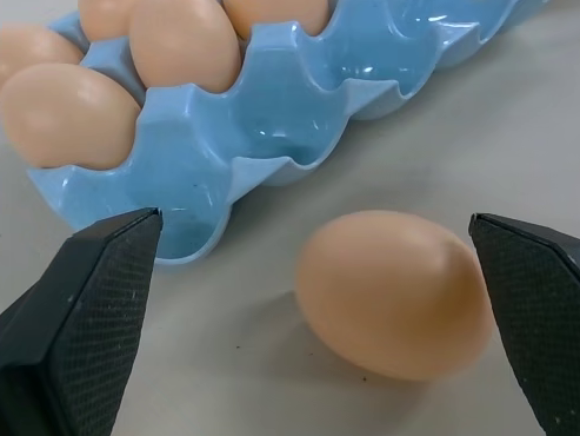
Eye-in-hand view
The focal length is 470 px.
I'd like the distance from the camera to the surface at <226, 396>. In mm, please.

119mm, roughly.

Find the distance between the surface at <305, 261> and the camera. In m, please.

I'd estimate 0.116m.

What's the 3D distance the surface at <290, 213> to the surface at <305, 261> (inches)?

About 1.7in.

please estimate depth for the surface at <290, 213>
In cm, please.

Depth: 15.8cm.

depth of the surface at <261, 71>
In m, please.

0.160m or so.

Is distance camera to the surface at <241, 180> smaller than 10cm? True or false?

False.

